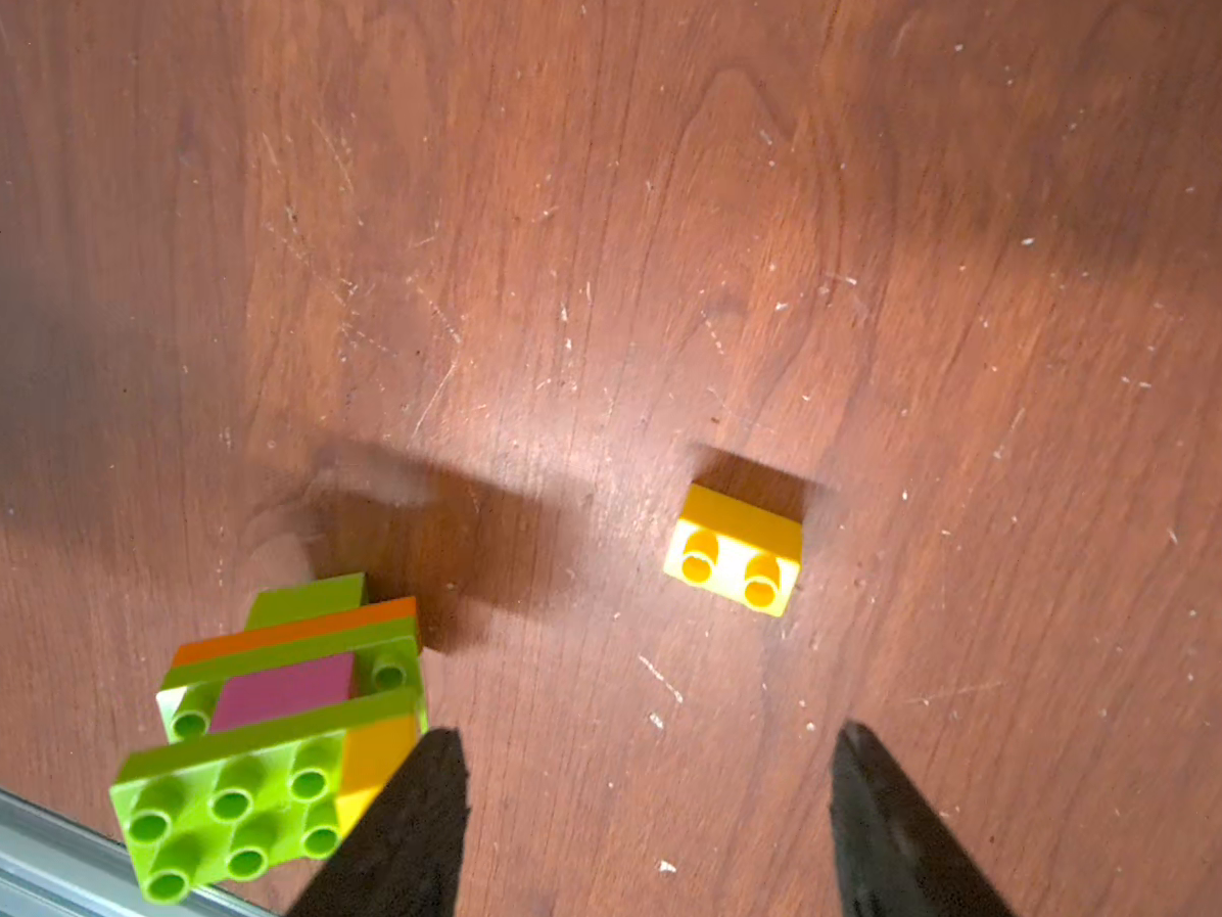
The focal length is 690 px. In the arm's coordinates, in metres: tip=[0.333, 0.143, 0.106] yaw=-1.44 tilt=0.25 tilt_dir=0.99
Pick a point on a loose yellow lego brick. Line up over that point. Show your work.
Loose yellow lego brick: pixel (734, 563)
Spot straight below the gripper: (727, 469)
Offset right in the image ≈ 0.004 m
Offset up in the image ≈ -0.014 m
Image right, in the arm's axes = (cos(yaw), sin(yaw)) = (cos(-1.44), sin(-1.44)) = (0.130, -0.991)
Image up, in the arm's axes = (-sin(yaw), cos(yaw)) = (0.991, 0.130)
Move = offset right · image right + offset up · image up = 0.004 · (0.130, -0.991) + (-0.014) · (0.991, 0.130) = (-0.013, -0.006) m
Goal = tip + move = (0.333, 0.143) + (-0.013, -0.006) = (0.320, 0.137) m
Distance to move = √((-0.013)² + (-0.006)²) = 0.014 m
Already lined up (within 0.02 m)? 0.014 < 0.02, so yes
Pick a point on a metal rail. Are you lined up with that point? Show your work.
Metal rail: pixel (24, 891)
Spot straight below the gripper: (727, 469)
Offset right in the image ≈ -0.333 m
Offset up in the image ≈ -0.245 m
Image right, in the arm's axes = (cos(yaw), sin(yaw)) = (cos(-1.44), sin(-1.44)) = (0.130, -0.991)
Image up, in the arm's axes = (-sin(yaw), cos(yaw)) = (0.991, 0.130)
Move = offset right · image right + offset up · image up = -0.333 · (0.130, -0.991) + (-0.245) · (0.991, 0.130) = (-0.286, 0.298) m
Goal = tip + move = (0.333, 0.143) + (-0.286, 0.298) = (0.047, 0.441) m
Distance to move = √((-0.286)² + 0.298²) = 0.413 m
Lined up (within 0.02 m)? 0.413 ≥ 0.02, so no
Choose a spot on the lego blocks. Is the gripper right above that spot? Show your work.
Lego blocks: pixel (267, 732)
Spot straight below the gripper: (727, 469)
Offset right in the image ≈ -0.103 m
Offset up in the image ≈ -0.048 m
Image right, in the arm's axes = (cos(yaw), sin(yaw)) = (cos(-1.44), sin(-1.44)) = (0.130, -0.991)
Image up, in the arm's axes = (-sin(yaw), cos(yaw)) = (0.991, 0.130)
Move = offset right · image right + offset up · image up = -0.103 · (0.130, -0.991) + (-0.048) · (0.991, 0.130) = (-0.061, 0.096) m
Goal = tip + move = (0.333, 0.143) + (-0.061, 0.096) = (0.272, 0.239) m
Distance to move = √((-0.061)² + 0.096²) = 0.114 m
Lined up (within 0.02 m)? 0.114 ≥ 0.02, so no
